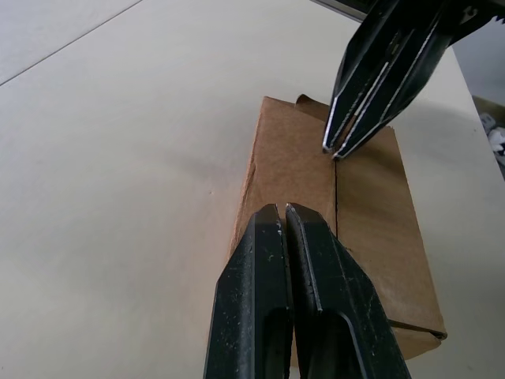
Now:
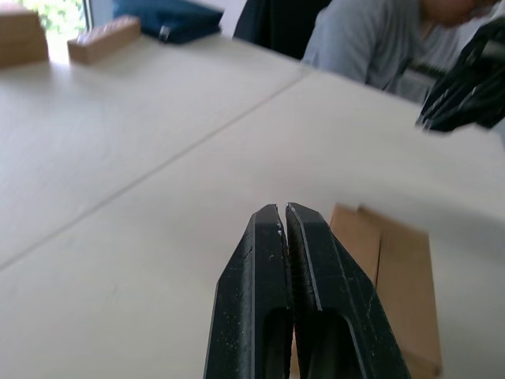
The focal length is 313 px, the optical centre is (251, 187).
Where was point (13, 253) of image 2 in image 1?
out of view
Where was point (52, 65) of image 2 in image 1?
out of view
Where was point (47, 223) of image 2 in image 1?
out of view
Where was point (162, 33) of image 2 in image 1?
out of view
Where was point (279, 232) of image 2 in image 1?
on the gripper
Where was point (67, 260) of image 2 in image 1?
out of view
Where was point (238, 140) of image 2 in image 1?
[125, 27]
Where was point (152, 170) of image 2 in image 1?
out of view
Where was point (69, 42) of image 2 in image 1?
out of view
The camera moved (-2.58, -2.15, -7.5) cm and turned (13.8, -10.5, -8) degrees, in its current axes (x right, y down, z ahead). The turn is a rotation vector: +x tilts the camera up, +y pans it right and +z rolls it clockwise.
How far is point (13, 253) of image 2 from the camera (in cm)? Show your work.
In image 1: out of view, so can't triangulate
Estimated depth ≈ 22.3 cm
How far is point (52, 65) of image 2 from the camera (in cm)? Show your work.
In image 1: out of view, so can't triangulate
Estimated depth ≈ 45.0 cm
